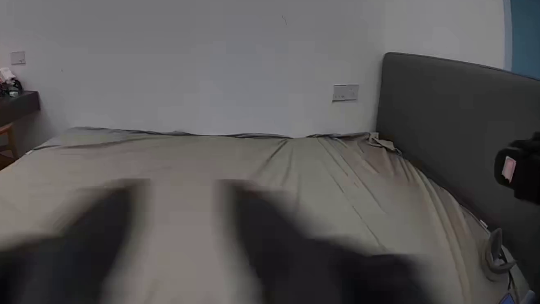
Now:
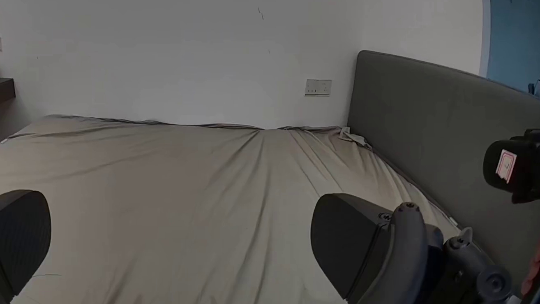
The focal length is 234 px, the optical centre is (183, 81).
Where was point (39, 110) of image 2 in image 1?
[64, 122]
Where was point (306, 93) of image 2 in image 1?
[333, 100]
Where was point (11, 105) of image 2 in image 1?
[36, 117]
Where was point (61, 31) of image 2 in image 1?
[85, 44]
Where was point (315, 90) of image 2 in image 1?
[343, 96]
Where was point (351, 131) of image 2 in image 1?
[380, 137]
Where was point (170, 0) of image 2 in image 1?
[193, 10]
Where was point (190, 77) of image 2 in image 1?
[216, 87]
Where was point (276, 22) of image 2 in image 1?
[301, 28]
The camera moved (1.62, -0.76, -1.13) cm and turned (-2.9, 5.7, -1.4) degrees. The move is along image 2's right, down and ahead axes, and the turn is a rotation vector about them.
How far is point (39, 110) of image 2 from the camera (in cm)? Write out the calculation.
Same point in image 1: (64, 122)
Lens distortion: too large to triangulate
Depth by eye ≈ 142.1 cm
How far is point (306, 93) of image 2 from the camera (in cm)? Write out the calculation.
Same point in image 1: (333, 100)
Lens distortion: too large to triangulate
Depth by eye ≈ 127.7 cm
